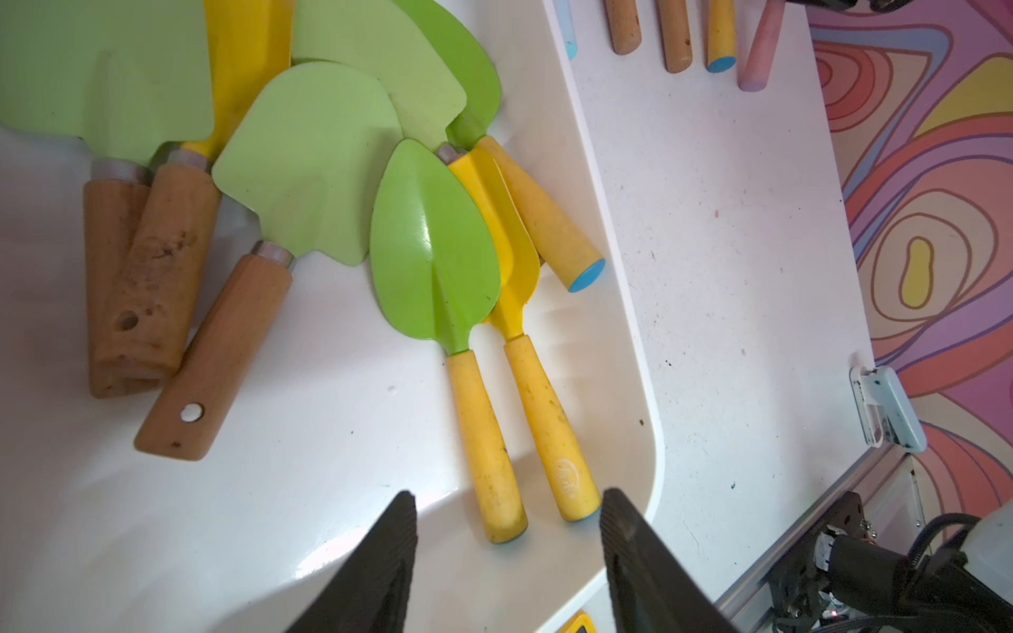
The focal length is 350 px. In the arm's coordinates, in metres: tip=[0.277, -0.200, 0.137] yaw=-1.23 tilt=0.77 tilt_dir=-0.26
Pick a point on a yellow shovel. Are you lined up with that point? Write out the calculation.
Yellow shovel: pixel (476, 170)
Spot straight below the gripper: (406, 437)
Gap right in the picture ≈ 0.026 m
Gap up in the picture ≈ 0.138 m
Picture right, in the arm's axes = (cos(yaw), sin(yaw)) = (cos(-1.23), sin(-1.23)) = (0.334, -0.942)
Picture up, in the arm's axes = (-sin(yaw), cos(yaw)) = (0.942, 0.334)
Move = gap right * picture right + gap up * picture up = 0.026 * (0.334, -0.942) + 0.138 * (0.942, 0.334) = (0.139, 0.022) m
Target = tip + move = (0.277, -0.200) + (0.139, 0.022) = (0.416, -0.178) m
Distance to move = sqrt(0.139^2 + 0.022^2) = 0.141 m
Lined up (within 0.02 m)? 0.141 >= 0.02, so no
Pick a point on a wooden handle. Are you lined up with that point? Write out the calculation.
Wooden handle: pixel (504, 517)
Spot straight below the gripper: (406, 437)
Gap right in the picture ≈ 0.047 m
Gap up in the picture ≈ -0.039 m
Picture right, in the arm's axes = (cos(yaw), sin(yaw)) = (cos(-1.23), sin(-1.23)) = (0.334, -0.942)
Picture up, in the arm's axes = (-sin(yaw), cos(yaw)) = (0.942, 0.334)
Move = gap right * picture right + gap up * picture up = 0.047 * (0.334, -0.942) + (-0.039) * (0.942, 0.334) = (-0.021, -0.057) m
Target = tip + move = (0.277, -0.200) + (-0.021, -0.057) = (0.256, -0.257) m
Distance to move = sqrt((-0.021)^2 + (-0.057)^2) = 0.061 m
Lined up (within 0.02 m)? 0.061 >= 0.02, so no
